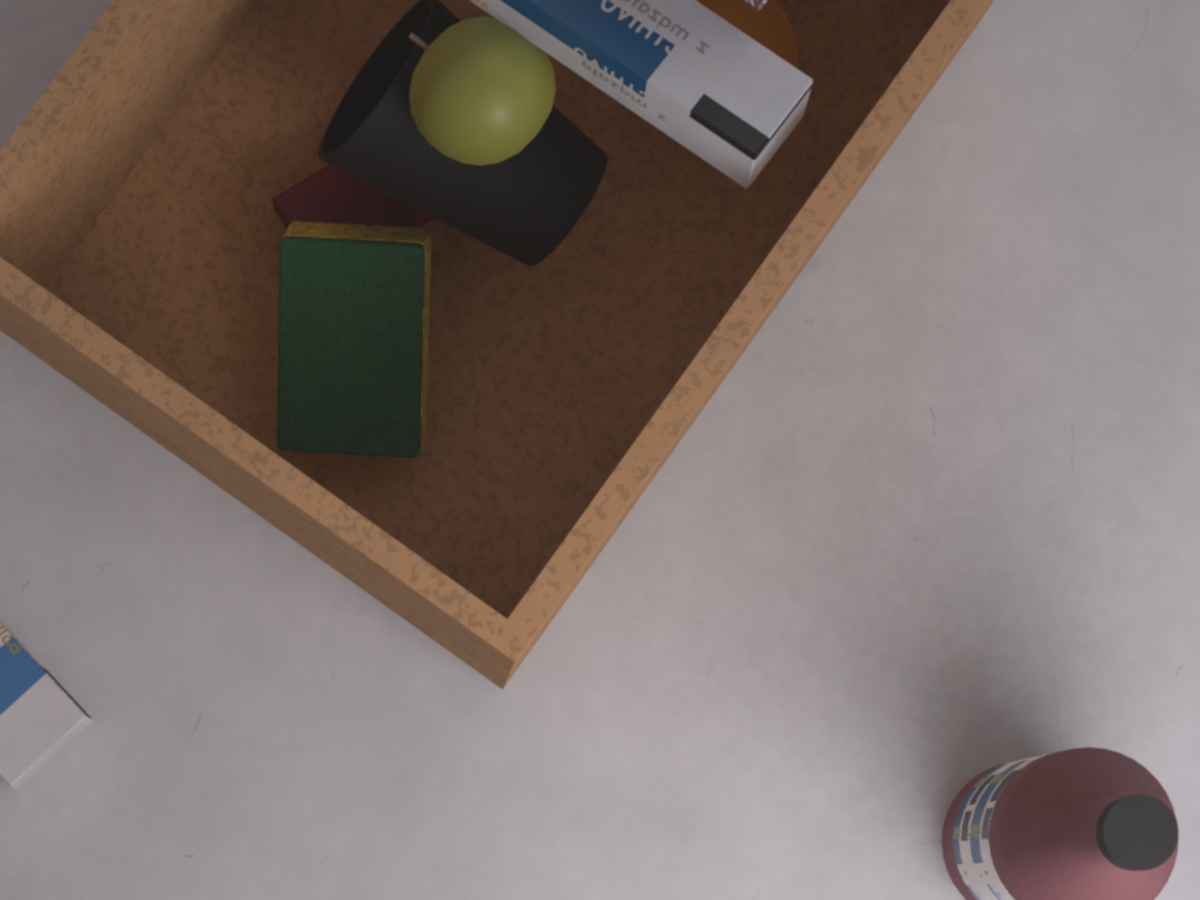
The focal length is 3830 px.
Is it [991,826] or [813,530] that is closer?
[991,826]

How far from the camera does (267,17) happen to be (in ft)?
6.03

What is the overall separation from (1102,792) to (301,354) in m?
0.43

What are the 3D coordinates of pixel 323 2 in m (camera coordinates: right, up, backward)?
(-0.133, 0.215, -1.839)

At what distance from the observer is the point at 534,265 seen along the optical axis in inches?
72.03

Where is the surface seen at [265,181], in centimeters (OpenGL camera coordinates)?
(-16.0, 12.8, -182.8)

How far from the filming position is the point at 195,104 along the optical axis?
183.1 cm

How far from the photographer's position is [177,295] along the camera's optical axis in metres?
1.82

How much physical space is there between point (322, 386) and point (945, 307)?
30.5 centimetres

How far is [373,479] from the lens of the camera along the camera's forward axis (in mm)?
1814

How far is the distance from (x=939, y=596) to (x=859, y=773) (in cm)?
9.3

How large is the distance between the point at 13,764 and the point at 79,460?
0.497ft

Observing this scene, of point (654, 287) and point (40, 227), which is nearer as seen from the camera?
point (40, 227)

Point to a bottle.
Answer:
(1062, 830)

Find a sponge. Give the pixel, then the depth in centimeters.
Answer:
(353, 339), 176.5 centimeters

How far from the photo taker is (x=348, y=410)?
177.6cm

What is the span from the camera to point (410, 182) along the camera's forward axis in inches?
68.20

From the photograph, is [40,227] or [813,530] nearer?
[40,227]

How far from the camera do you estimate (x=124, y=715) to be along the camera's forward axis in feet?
5.90
